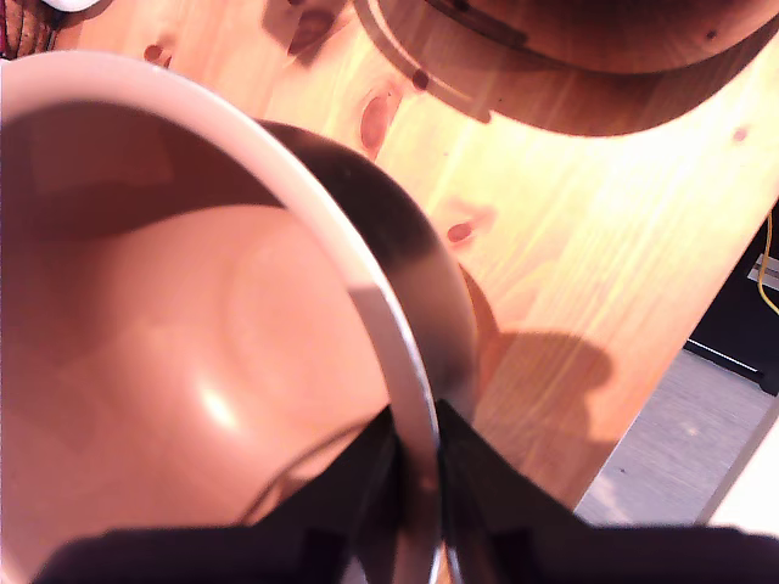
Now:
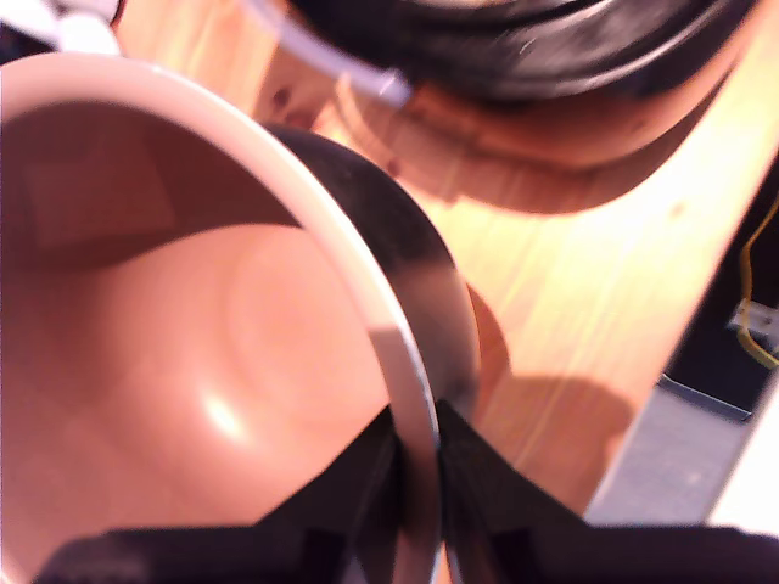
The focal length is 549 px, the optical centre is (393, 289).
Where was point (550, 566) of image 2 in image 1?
on the gripper
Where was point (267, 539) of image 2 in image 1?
on the gripper
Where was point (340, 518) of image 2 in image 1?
on the gripper
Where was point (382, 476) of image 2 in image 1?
on the gripper
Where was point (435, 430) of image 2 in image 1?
on the gripper
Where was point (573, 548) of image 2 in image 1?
on the gripper
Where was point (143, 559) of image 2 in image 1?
on the gripper
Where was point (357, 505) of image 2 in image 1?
on the gripper
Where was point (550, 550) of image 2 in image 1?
on the gripper
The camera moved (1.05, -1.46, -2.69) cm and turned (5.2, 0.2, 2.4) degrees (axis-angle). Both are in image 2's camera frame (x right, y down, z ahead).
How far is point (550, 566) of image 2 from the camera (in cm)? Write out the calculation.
Match in image 1: it moves with the camera, so can't triangulate
Depth by eye: about 5.2 cm
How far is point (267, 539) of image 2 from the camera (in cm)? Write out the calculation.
Match in image 1: it moves with the camera, so can't triangulate
Depth by eye: about 5.8 cm
